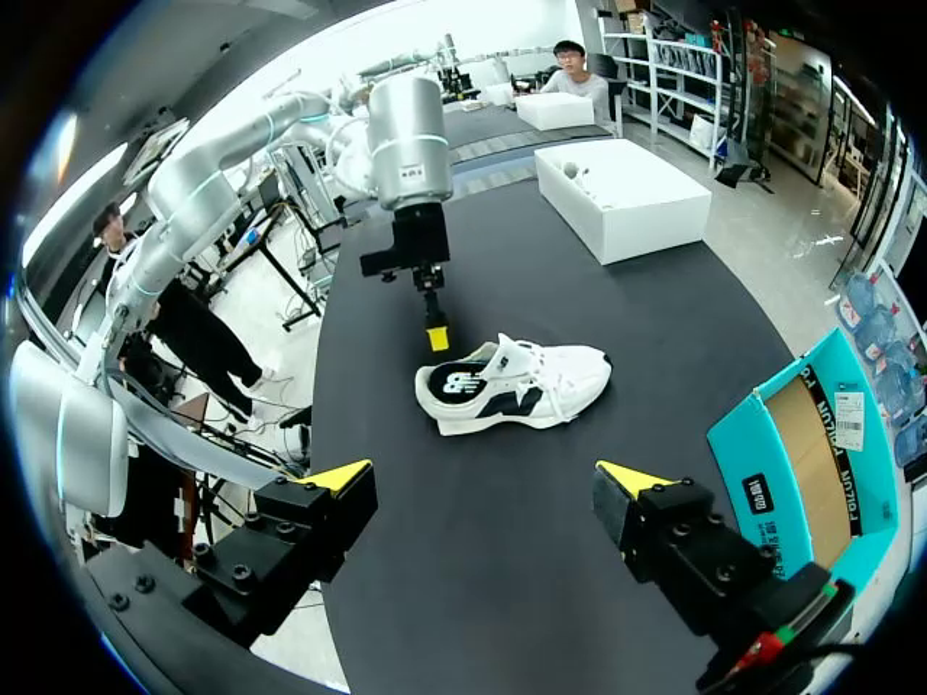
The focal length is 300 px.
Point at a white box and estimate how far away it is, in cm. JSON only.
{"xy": [558, 109], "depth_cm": 106.9}
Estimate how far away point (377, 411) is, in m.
0.53
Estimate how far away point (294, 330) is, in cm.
199.1
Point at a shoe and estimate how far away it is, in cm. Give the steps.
Location: (523, 382)
Edges: (415, 389), (610, 374)
Apparent span = sqrt((610 - 415)^2 + (389 - 374)^2) = 196 px
Real span: about 28.1 cm
Depth = focal length * real span / apparent span = 300 * 28.1 / 196 = 43.0 cm
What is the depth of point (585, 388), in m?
0.41
